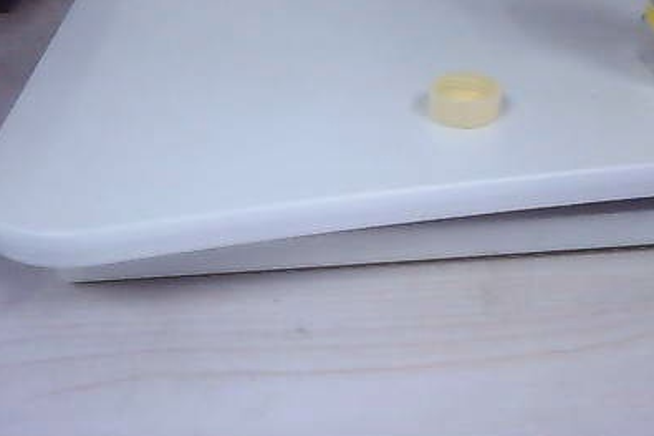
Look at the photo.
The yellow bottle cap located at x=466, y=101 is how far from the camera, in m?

Looks like 0.341m.

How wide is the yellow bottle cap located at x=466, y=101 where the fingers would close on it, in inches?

About 1.3in across.

